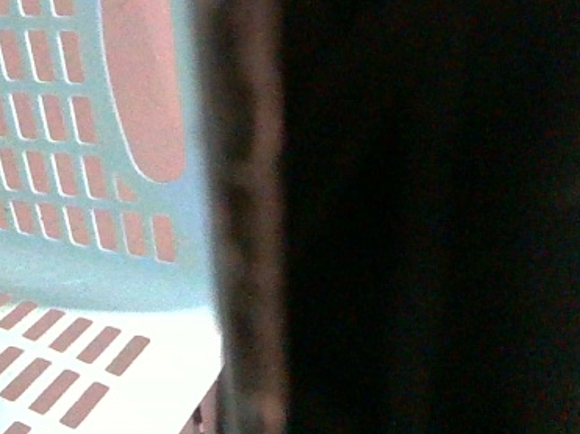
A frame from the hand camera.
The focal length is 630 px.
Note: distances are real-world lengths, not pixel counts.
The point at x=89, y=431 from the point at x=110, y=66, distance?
About 140 millimetres.
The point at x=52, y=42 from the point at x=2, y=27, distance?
About 24 millimetres.
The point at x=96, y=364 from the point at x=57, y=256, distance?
About 71 millimetres.
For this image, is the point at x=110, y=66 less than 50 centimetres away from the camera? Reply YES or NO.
YES.
